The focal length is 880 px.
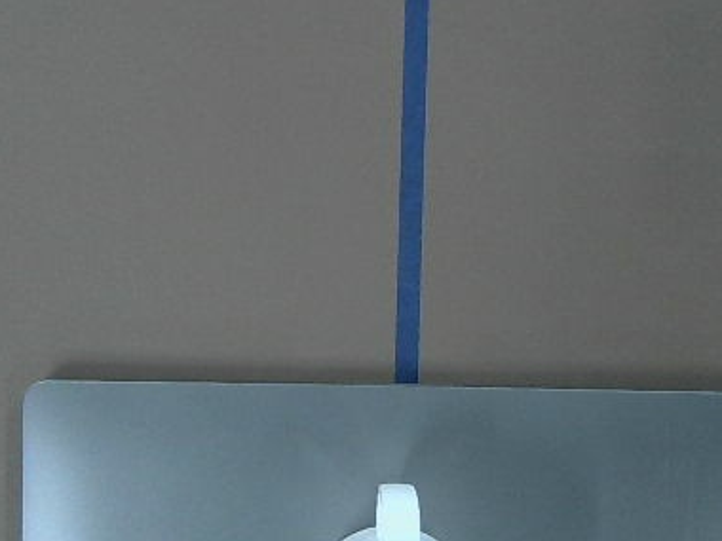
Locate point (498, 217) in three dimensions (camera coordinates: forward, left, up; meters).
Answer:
(0.370, -0.058, 0.022)

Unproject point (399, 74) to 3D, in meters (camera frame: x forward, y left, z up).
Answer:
(0.367, -0.016, 0.081)

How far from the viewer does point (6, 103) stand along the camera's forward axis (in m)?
0.362

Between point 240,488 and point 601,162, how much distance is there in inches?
7.92

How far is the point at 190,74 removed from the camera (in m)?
0.365

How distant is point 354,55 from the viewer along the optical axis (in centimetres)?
36.6

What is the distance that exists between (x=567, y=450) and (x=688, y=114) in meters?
0.149

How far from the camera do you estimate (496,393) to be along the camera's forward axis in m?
0.362

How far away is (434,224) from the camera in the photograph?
1.211 feet

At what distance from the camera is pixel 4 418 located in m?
0.364

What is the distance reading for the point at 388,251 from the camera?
368mm

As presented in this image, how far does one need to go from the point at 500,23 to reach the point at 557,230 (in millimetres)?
89

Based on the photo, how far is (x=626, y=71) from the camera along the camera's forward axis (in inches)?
14.58

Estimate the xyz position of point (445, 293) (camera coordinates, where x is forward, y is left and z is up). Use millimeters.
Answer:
(370, -35, -10)

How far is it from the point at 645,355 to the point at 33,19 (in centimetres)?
29.1

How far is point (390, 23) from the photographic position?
366mm

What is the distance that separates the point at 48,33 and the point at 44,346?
13.0 cm

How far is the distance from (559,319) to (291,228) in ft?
0.389
